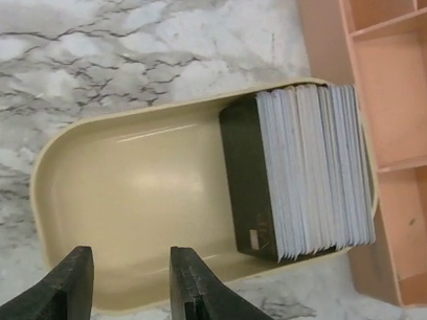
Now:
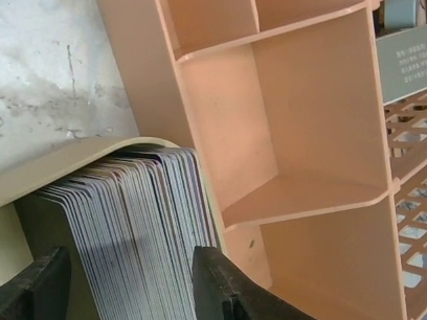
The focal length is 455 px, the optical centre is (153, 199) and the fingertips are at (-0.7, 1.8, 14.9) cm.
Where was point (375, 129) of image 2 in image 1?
out of view
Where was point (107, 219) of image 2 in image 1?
[283, 112]
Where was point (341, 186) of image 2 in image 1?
out of view
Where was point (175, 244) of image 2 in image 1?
[331, 144]
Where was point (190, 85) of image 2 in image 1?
[360, 57]
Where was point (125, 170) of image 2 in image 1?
[301, 87]
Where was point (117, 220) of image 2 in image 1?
[290, 114]
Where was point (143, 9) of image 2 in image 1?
[328, 3]
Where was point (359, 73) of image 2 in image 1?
out of view
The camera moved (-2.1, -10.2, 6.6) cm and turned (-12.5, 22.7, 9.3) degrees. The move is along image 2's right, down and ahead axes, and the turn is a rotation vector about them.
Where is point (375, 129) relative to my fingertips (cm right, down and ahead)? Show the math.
Same point in image 1: out of view, so can't triangulate
Estimated depth ≈ 19.0 cm
Right of the camera = (x - centre x) · depth / focal length = (375 - 153) · 19.0 / 455 = 9.3 cm
Down from the camera = (y - centre y) · depth / focal length = (129 - 199) · 19.0 / 455 = -2.9 cm
Offset = (right, down, depth) - fingertips = (9.3, -2.9, 19.0) - (-0.7, 1.8, 14.9) = (10.0, -4.7, 4.1) cm
Between the fingers? no
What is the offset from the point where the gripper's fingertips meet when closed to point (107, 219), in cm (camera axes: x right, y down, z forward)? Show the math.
Same point in image 1: (283, 112)
Lens distortion: small
Corrected for the turn = (283, 112) rotated by (12.5, -22.7, -9.3) degrees = (77, 0)
Parallax in y = 0 - 219 = -219 px
Pixels from centre = 0 - 199 = -199 px
Depth = (focal length · move down - pixels from centre · move ahead) / parallax = (455 · (-10.2) - (-199) · 6.6) / (-219) = (-4641 - (-1313.4)) / (-219) = -3327.6 / (-219) = 15.2 cm
Right of the camera = (x - centre x) · depth / focal length = (107 - 153) · 15.2 / 455 = -1.5 cm
Down from the camera = (y - centre y) · depth / focal length = (219 - 199) · 15.2 / 455 = 0.7 cm
Offset = (right, down, depth) - fingertips = (-1.5, 0.7, 15.2) - (-0.7, 1.8, 14.9) = (-0.8, -1.1, 0.3) cm
Between the fingers? maybe
